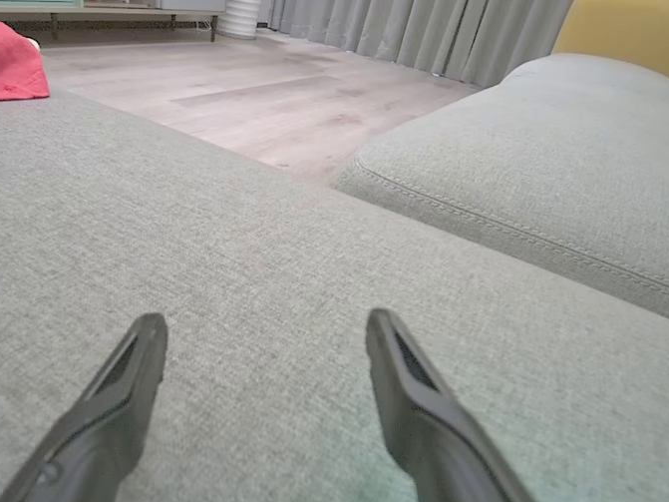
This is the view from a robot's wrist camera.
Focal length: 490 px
how far away is the spot at 500,192 from the camera in this shot
43.1 cm
Can you tell if the spot at 597,317 is more than 10 cm away from the camera? (Y/N)
Y
What's the distance from my viewpoint to the spot at 100,240?
15.4 cm
